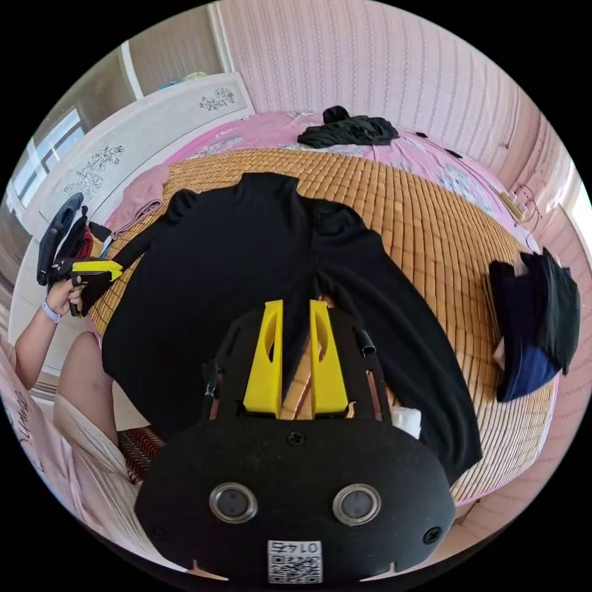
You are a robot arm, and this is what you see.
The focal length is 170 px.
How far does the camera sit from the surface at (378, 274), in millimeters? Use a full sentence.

Along the camera's viewing axis, the surface at (378, 274) is 267 mm out.

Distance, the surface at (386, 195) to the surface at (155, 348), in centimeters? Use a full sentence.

The Euclidean distance from the surface at (386, 195) to the surface at (155, 348) measures 60.1 cm.

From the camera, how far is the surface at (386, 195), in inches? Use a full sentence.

From the lens, the surface at (386, 195) is about 14.0 in away.

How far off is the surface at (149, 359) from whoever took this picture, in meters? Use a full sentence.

In this image, the depth of the surface at (149, 359) is roughly 0.230 m.

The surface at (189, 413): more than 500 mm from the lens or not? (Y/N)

N.

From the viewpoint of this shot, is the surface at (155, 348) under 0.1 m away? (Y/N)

N.

